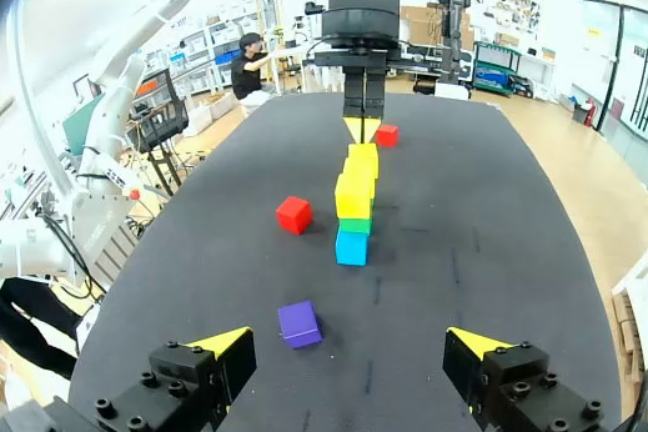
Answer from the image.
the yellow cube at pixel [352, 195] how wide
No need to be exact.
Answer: 3cm
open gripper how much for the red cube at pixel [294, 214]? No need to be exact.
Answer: 4cm
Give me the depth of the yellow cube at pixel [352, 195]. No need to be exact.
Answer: 23cm
